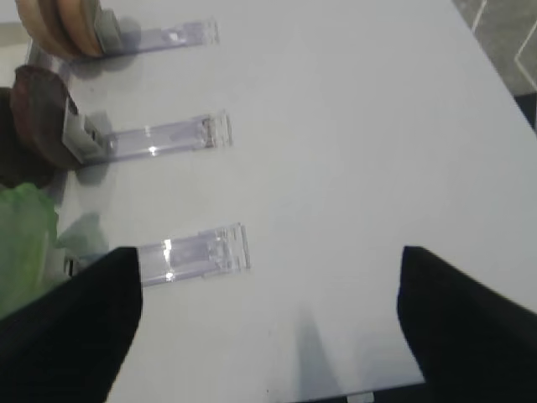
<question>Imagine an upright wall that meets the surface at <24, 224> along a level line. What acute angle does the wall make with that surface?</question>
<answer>8°</answer>
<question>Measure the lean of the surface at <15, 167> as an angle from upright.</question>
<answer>14°</answer>
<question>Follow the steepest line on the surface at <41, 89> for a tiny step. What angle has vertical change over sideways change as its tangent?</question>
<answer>88°</answer>
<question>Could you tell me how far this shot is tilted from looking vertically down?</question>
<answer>29°</answer>
